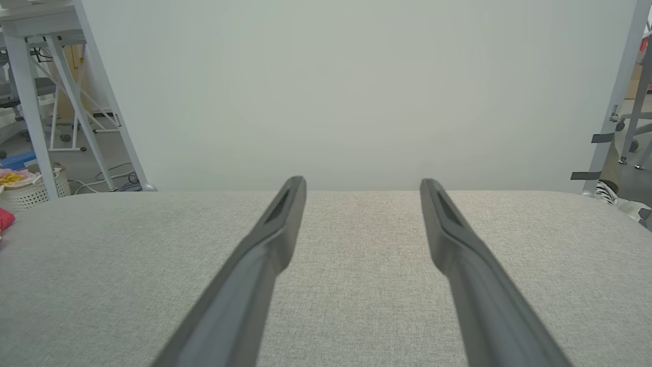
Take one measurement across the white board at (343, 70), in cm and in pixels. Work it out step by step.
Actual size ~ 117.2 cm
Edges: (105, 70), (619, 70)
Size in the image = 619 - 105 = 514 px
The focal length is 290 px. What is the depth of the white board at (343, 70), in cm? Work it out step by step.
Distance = focal length * actual size / size in the image = 290 * 117.2 / 514 = 66.1 cm
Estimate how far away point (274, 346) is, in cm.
24.5
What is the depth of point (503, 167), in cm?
67.5
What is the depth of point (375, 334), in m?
0.249
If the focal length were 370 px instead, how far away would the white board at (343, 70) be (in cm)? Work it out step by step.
Distance = focal length * actual size / size in the image = 370 * 117.2 / 514 = 84.4 cm
